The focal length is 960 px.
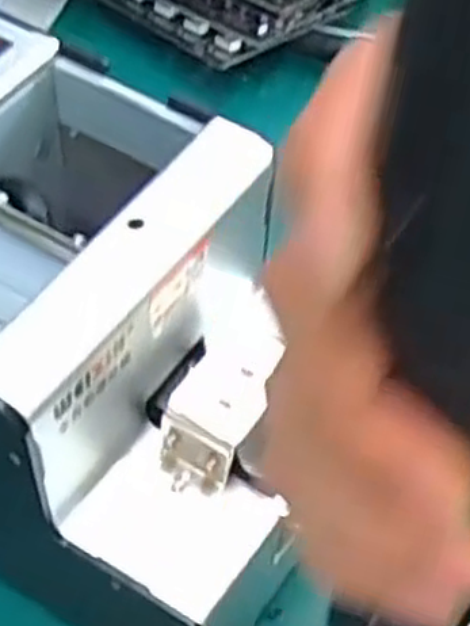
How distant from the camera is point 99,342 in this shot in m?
0.265

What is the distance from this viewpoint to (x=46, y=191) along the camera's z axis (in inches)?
14.37

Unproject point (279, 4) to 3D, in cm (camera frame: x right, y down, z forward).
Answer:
(2.4, -16.3, 54.5)

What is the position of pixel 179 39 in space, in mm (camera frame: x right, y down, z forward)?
(-31, -148, 555)

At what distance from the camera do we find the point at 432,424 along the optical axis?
165mm

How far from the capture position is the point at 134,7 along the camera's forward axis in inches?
22.66

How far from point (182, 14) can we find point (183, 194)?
297mm

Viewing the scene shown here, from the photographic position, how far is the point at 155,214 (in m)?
0.286

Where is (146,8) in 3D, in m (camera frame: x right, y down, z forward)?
(-0.050, -0.169, 0.572)

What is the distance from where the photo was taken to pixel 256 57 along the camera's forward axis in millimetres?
554

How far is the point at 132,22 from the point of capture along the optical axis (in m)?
0.571

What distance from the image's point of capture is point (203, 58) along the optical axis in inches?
21.52

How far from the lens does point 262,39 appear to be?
1.781 ft
